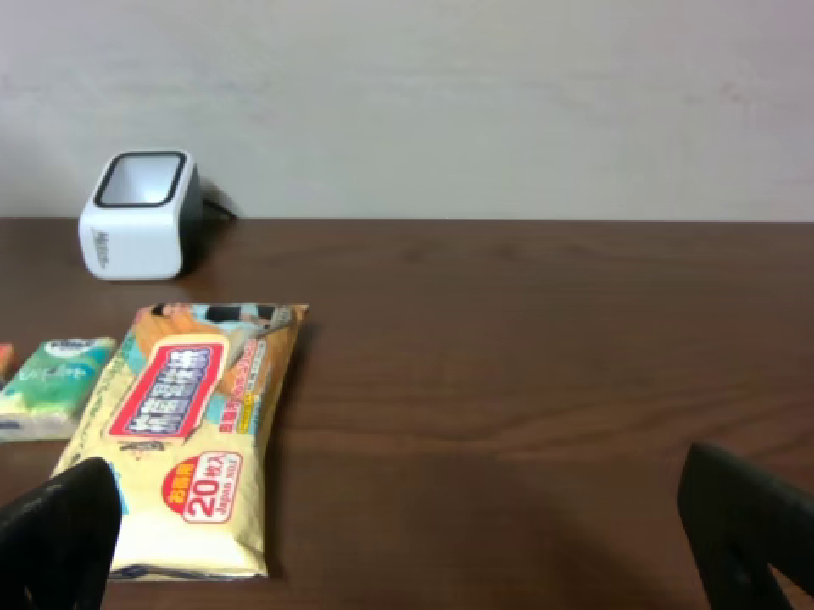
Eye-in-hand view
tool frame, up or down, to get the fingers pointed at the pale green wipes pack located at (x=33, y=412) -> down
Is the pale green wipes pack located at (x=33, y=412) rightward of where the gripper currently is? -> no
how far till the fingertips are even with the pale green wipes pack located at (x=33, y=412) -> about 185 mm
